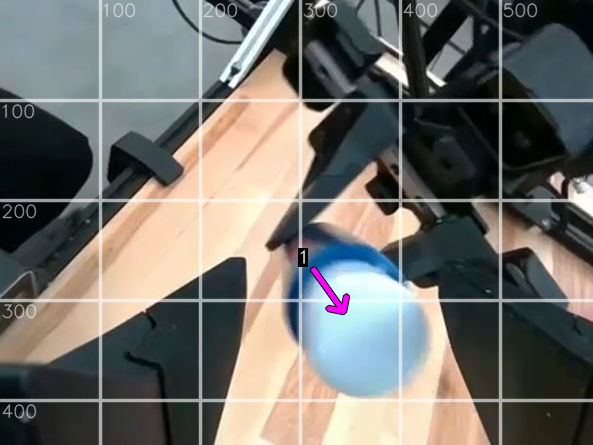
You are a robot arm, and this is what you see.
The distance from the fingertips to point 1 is 0.017 meters.
